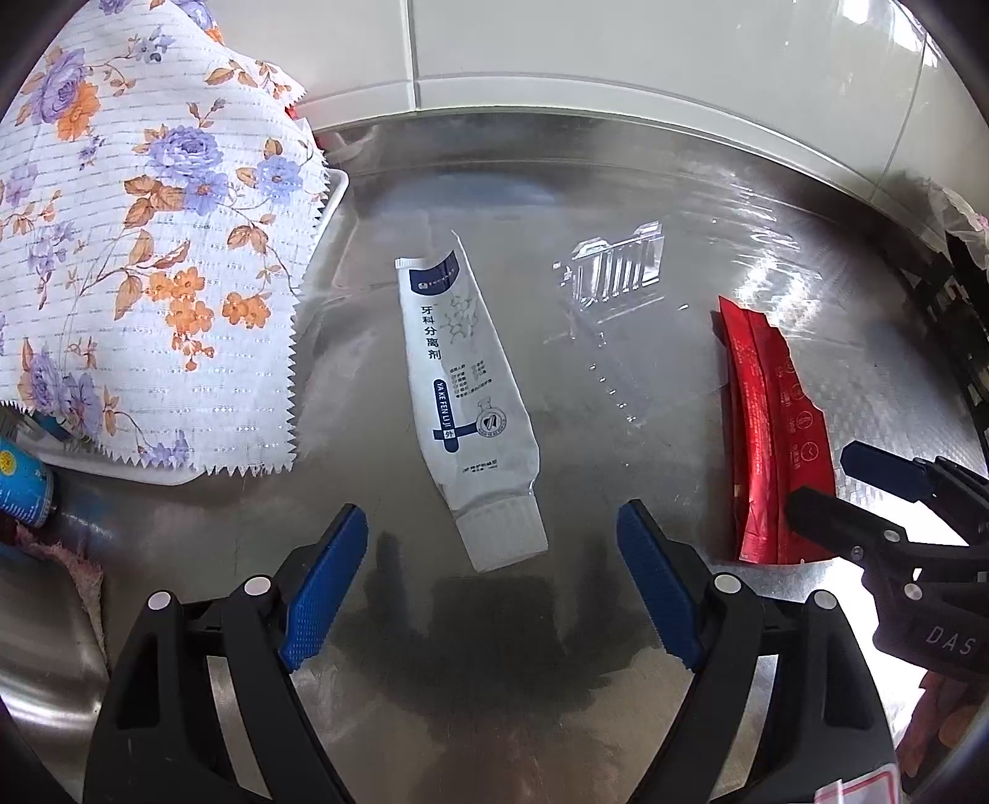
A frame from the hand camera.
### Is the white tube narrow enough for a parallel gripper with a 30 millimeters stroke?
No.

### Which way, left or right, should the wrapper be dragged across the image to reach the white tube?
left

